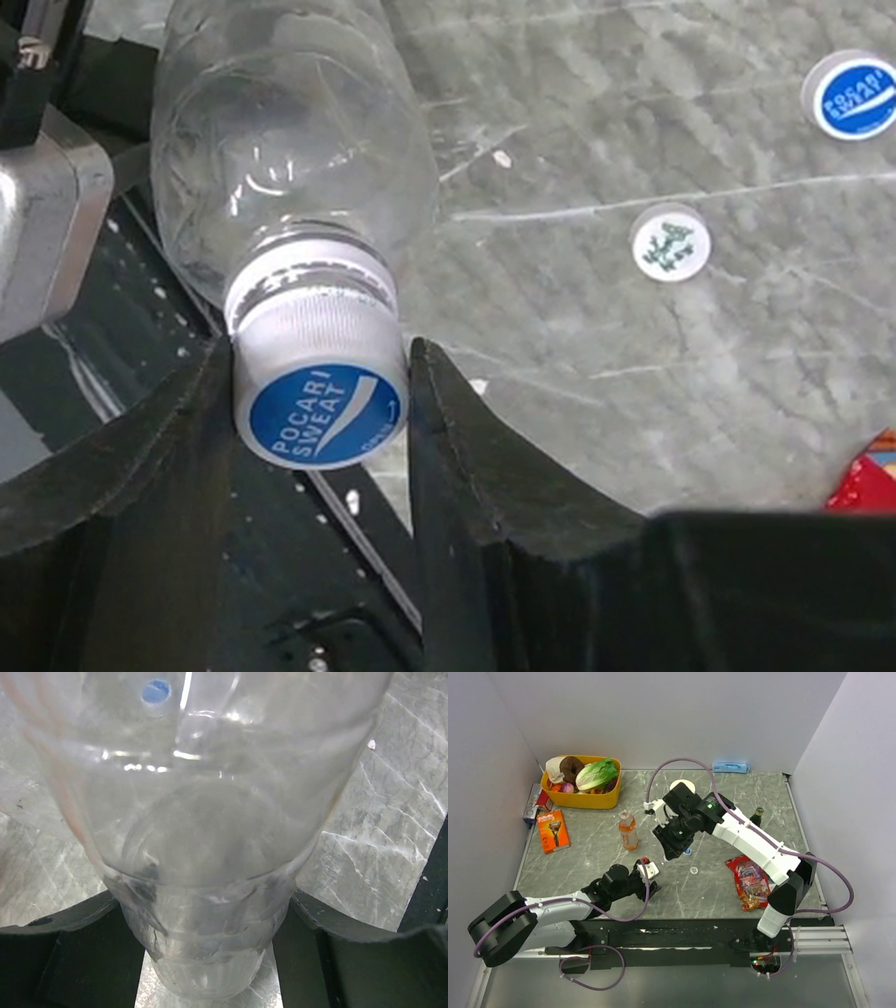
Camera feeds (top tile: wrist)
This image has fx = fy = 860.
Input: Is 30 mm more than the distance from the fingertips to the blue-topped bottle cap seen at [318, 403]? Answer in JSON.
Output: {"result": true}
